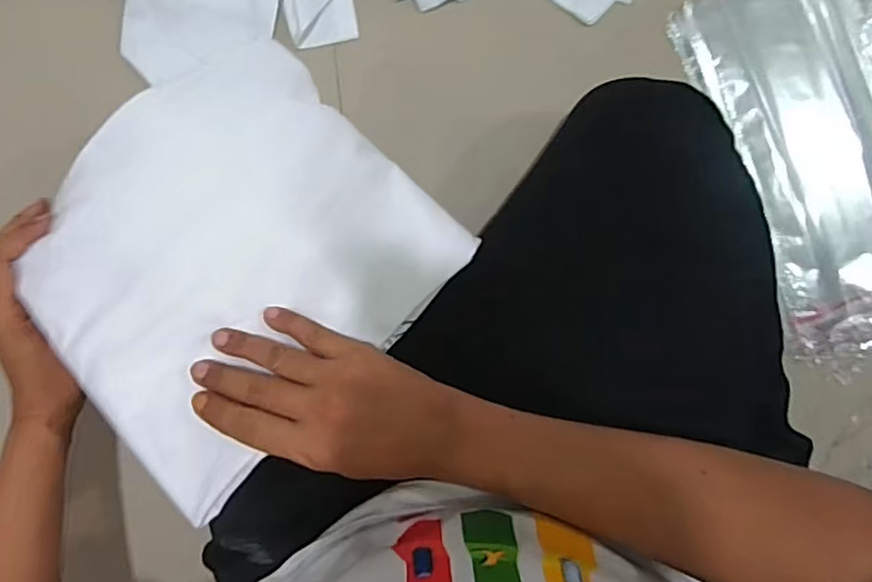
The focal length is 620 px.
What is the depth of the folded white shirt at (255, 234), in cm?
45.5
